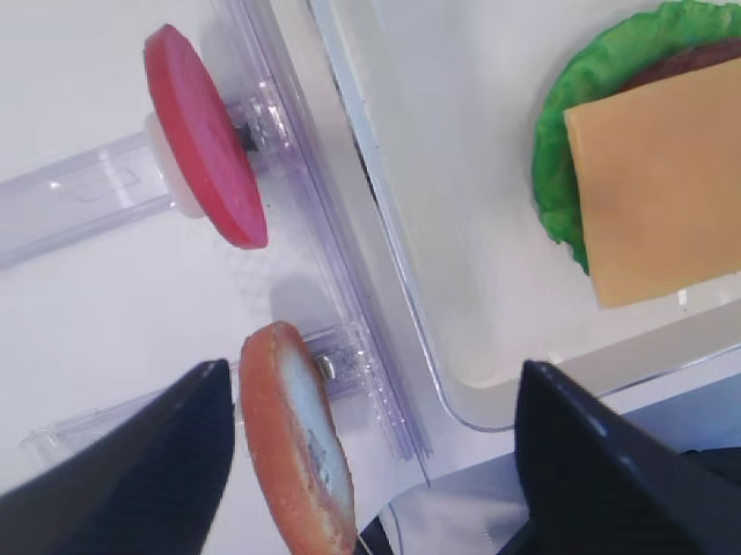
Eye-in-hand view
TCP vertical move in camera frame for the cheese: Up
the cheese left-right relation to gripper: Right
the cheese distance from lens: 21.3cm
